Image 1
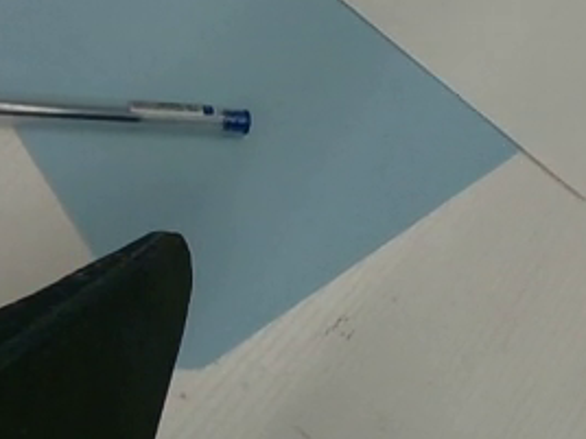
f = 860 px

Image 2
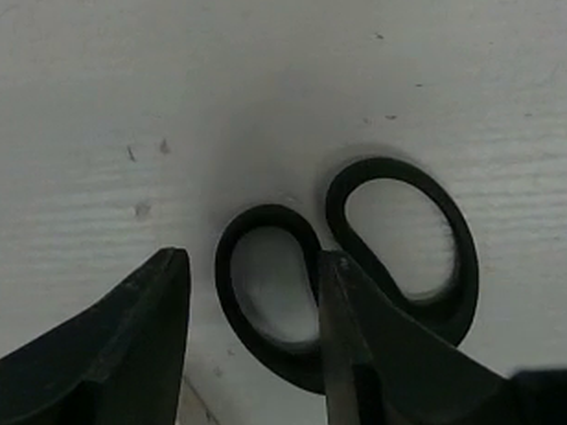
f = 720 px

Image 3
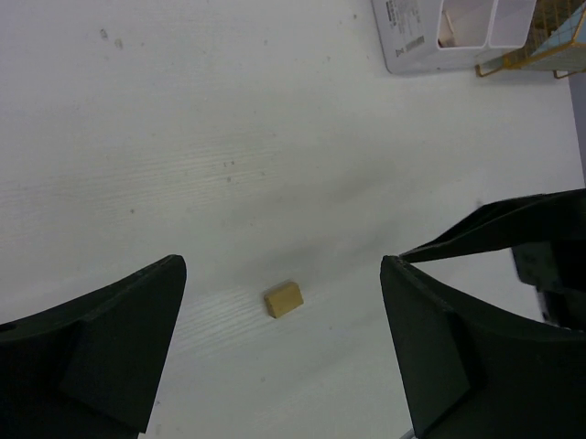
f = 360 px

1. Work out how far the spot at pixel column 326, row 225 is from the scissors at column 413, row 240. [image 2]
approximately 2.0 centimetres
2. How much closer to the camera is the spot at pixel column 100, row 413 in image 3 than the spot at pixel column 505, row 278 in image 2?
8.0 centimetres
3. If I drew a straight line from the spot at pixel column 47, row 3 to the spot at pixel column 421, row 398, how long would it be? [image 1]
approximately 17.9 centimetres
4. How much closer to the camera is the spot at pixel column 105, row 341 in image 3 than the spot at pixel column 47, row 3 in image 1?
17.8 centimetres
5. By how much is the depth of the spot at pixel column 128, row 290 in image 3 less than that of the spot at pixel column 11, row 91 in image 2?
5.5 centimetres
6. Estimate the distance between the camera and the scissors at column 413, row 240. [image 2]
approximately 16.5 centimetres
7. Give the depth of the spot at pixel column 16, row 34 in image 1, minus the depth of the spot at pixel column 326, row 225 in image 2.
10.0 centimetres
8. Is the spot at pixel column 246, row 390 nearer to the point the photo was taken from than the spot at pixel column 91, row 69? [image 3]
nope
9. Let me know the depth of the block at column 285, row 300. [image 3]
approximately 33.1 centimetres
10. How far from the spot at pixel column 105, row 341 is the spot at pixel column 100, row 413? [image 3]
approximately 1.7 centimetres
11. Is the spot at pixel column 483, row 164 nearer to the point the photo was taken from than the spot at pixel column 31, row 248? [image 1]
nope
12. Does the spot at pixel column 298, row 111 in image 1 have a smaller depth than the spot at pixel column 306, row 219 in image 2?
nope
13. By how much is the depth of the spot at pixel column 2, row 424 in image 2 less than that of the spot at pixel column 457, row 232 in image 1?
25.5 centimetres
